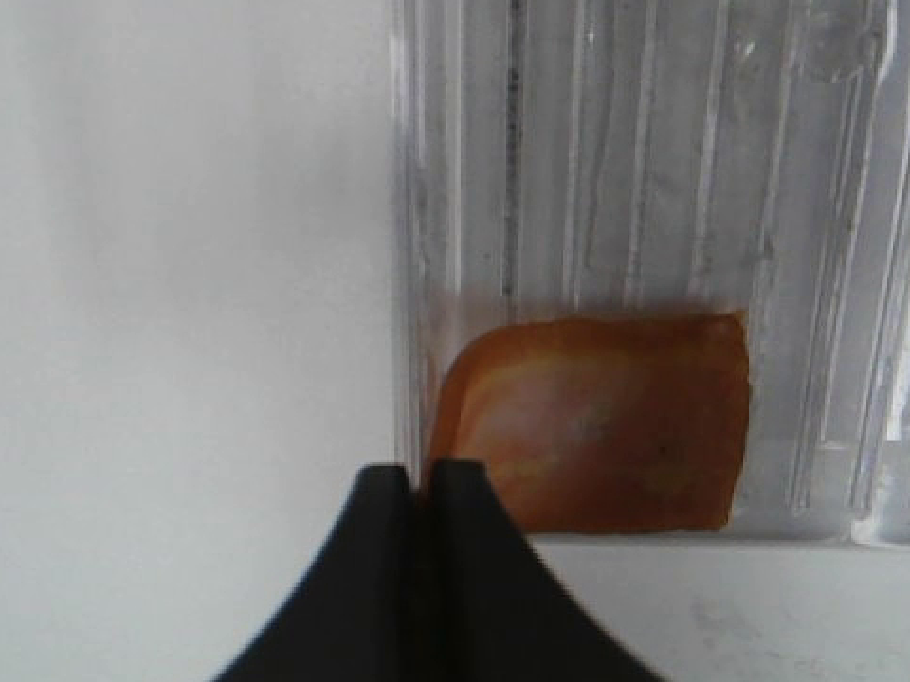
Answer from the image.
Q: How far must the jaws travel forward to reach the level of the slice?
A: Looking down the gripper's axis, the fingertips are behind the slice by 46 millimetres.
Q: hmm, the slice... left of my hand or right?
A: Compared with the jaws, the slice is off to the right.
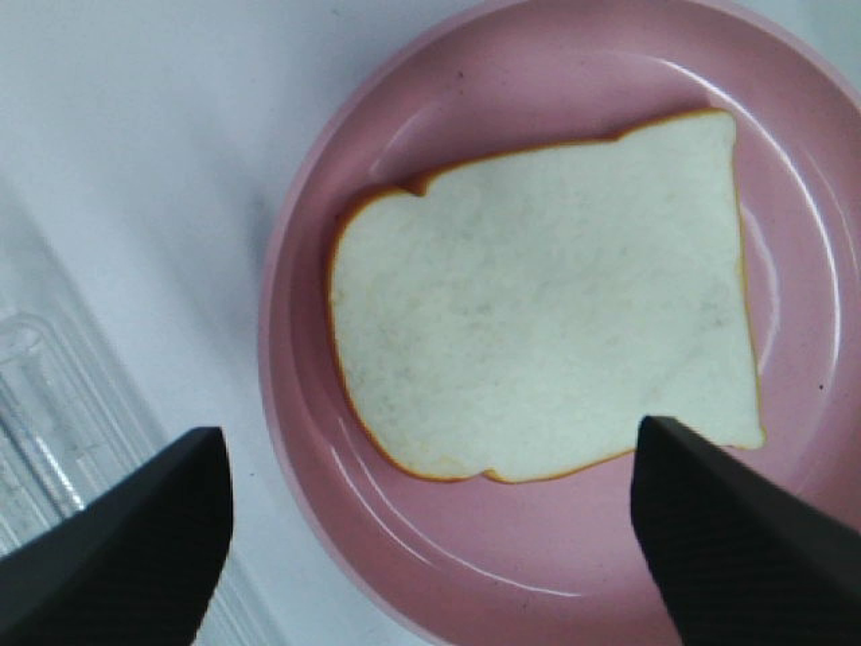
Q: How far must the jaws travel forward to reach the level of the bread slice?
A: Looking down the gripper's axis, the fingertips are behind the bread slice by 83 millimetres.
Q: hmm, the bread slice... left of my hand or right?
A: Compared with the jaws, the bread slice is off to the right.
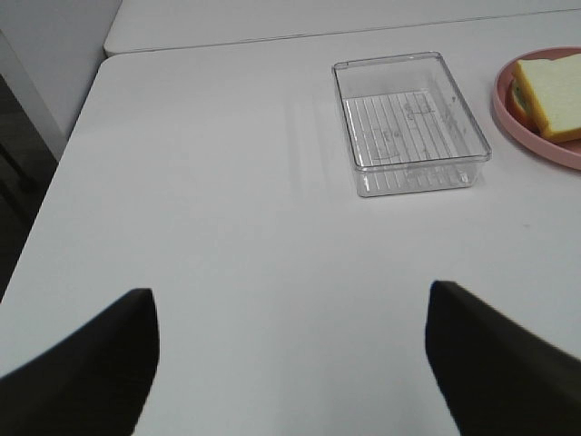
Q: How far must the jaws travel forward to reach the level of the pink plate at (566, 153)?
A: Looking down the gripper's axis, the fingertips are behind the pink plate by 341 millimetres.
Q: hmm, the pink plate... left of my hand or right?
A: Compared with the jaws, the pink plate is off to the right.
